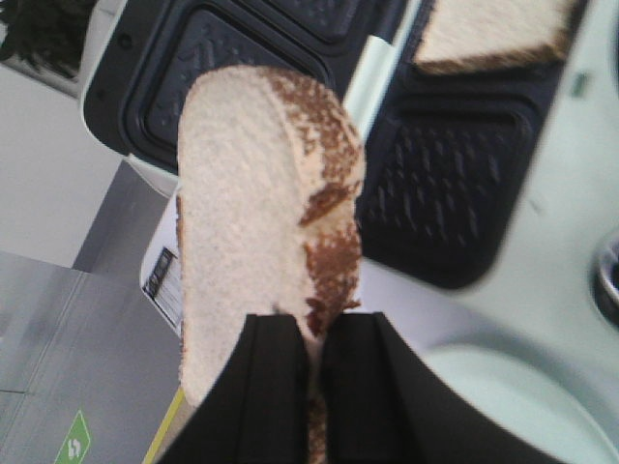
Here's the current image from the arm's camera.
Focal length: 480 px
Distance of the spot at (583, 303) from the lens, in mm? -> 228
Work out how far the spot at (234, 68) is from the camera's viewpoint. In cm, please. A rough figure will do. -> 13
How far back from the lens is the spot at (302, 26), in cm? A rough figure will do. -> 37
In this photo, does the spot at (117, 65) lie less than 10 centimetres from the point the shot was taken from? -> no
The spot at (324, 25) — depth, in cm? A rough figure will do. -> 37
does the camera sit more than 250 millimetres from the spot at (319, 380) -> no
